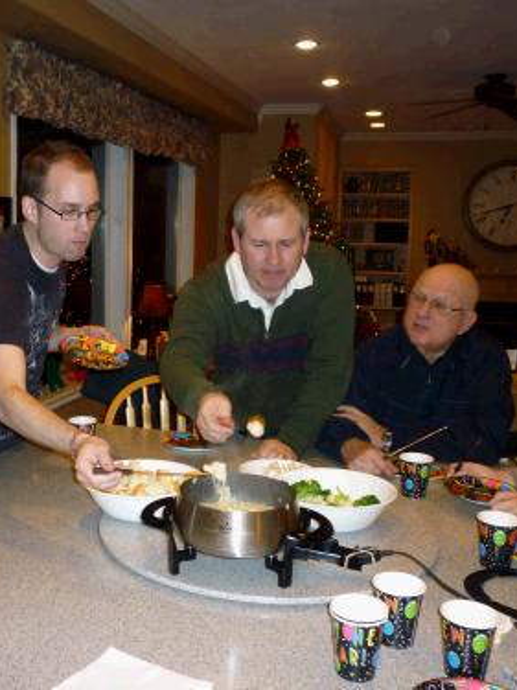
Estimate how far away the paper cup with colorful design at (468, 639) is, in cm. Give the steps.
Edge pixels: (467, 599), (467, 678)
Real span ≈ 10.4 cm
Span in pixels = 678 − 599 = 79 px
Focal length ≈ 750 px
Distance = focal length × real span / span in pixels = 750 × 10.4 / 79 = 98.7 cm
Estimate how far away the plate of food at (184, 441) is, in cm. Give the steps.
Edge pixels: (165, 443), (210, 444)
Real span ≈ 12.3 cm
Span in pixels = √((210 − 165)² + (444 − 443)²) = 45 px
Distance = focal length × real span / span in pixels = 750 × 12.3 / 45 = 205.0 cm
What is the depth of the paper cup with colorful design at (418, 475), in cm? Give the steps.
Edge pixels: (415, 451), (415, 499)
Real span ≈ 10.7 cm
Span in pixels = 499 − 451 = 48 px
Distance = focal length × real span / span in pixels = 750 × 10.7 / 48 = 167.2 cm
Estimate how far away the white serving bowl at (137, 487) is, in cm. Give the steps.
Edge pixels: (107, 516), (181, 462)
Real span ≈ 17.5 cm
Span in pixels = √((181 − 107)² + (516 − 462)²) = 92 px
Distance = focal length × real span / span in pixels = 750 × 17.5 / 92 = 142.7 cm
